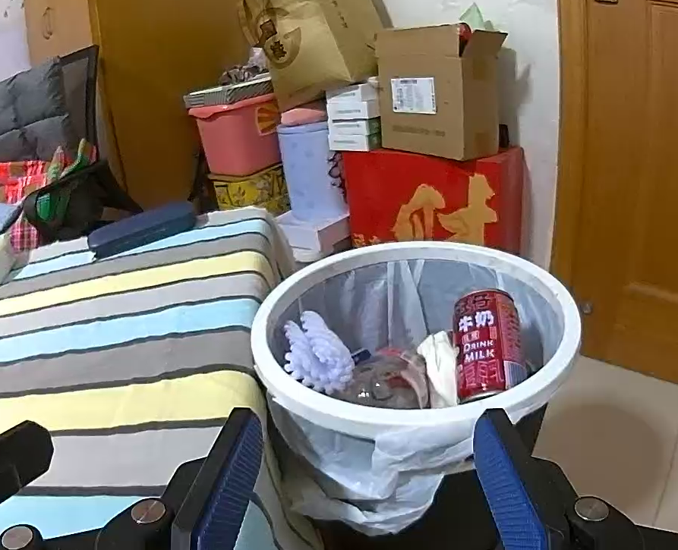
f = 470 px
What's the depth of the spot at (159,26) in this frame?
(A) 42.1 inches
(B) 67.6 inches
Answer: (A)
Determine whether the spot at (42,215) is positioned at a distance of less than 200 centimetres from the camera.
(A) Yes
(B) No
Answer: (A)
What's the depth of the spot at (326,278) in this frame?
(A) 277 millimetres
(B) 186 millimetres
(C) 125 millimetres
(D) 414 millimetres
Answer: (D)
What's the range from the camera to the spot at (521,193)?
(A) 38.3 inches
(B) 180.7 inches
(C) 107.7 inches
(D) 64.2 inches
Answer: (A)
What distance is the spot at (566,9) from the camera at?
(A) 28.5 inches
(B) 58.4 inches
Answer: (A)
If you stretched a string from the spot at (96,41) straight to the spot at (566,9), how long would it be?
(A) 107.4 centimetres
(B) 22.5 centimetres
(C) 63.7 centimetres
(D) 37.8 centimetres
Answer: (A)
